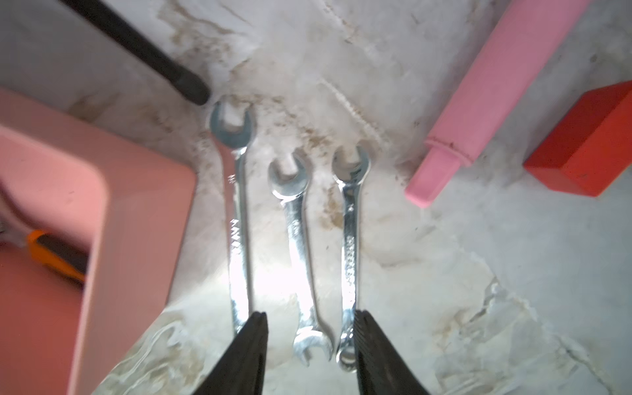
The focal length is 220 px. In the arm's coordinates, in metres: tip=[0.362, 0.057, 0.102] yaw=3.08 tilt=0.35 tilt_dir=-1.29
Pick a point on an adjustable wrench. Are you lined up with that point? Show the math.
Adjustable wrench: pixel (350, 173)
Where the gripper would land: (326, 246)
Gap right in the image ≈ 0.018 m
Gap up in the image ≈ 0.056 m
Image right, in the arm's axes = (cos(yaw), sin(yaw)) = (cos(3.08), sin(3.08)) = (-0.998, 0.062)
Image up, in the arm's axes = (-sin(yaw), cos(yaw)) = (-0.062, -0.998)
Move = gap right · image right + gap up · image up = 0.018 · (-0.998, 0.062) + 0.056 · (-0.062, -0.998) = (-0.021, -0.055) m
New position = tip + move = (0.362, 0.057) + (-0.021, -0.055) = (0.341, 0.002) m
Length of the move = √((-0.021)² + (-0.055)²) = 0.059 m
Lined up (within 0.02 m)? 0.059 ≥ 0.02, so no
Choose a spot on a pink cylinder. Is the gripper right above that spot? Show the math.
Pink cylinder: pixel (534, 25)
Where the gripper would land: (326, 246)
Gap right in the image ≈ 0.114 m
Gap up in the image ≈ 0.135 m
Image right, in the arm's axes = (cos(yaw), sin(yaw)) = (cos(3.08), sin(3.08)) = (-0.998, 0.062)
Image up, in the arm's axes = (-sin(yaw), cos(yaw)) = (-0.062, -0.998)
Move = gap right · image right + gap up · image up = 0.114 · (-0.998, 0.062) + 0.135 · (-0.062, -0.998) = (-0.122, -0.128) m
New position = tip + move = (0.362, 0.057) + (-0.122, -0.128) = (0.240, -0.071) m
Length of the move = √((-0.122)² + (-0.128)²) = 0.177 m
Lined up (within 0.02 m)? 0.177 ≥ 0.02, so no
